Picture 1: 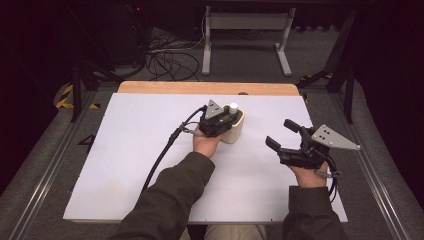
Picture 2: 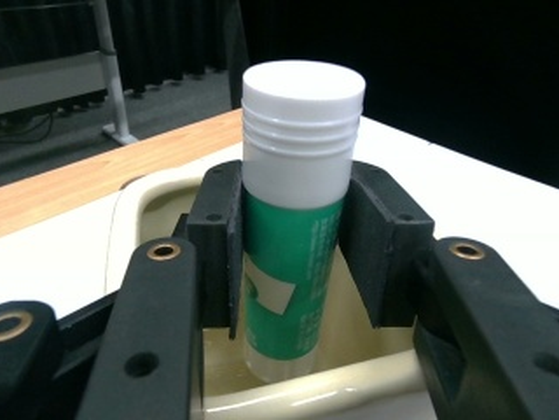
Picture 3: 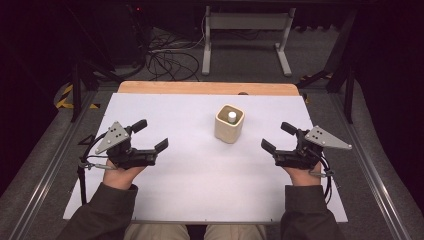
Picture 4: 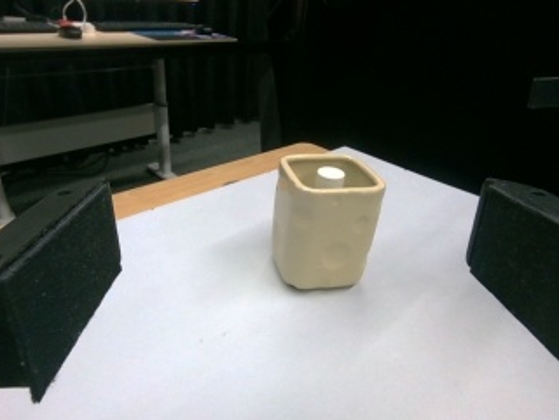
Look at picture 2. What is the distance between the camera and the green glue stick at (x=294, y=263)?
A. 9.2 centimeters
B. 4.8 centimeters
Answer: A
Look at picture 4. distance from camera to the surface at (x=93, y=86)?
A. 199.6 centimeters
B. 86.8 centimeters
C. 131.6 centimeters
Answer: A
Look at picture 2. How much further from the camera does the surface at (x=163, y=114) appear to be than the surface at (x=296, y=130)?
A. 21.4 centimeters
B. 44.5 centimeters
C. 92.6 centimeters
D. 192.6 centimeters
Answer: D
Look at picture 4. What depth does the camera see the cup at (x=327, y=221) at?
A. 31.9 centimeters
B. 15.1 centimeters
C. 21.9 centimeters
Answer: A
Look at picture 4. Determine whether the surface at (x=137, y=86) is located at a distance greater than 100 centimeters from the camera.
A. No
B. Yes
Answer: B
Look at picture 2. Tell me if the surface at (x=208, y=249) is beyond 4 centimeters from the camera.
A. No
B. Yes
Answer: B
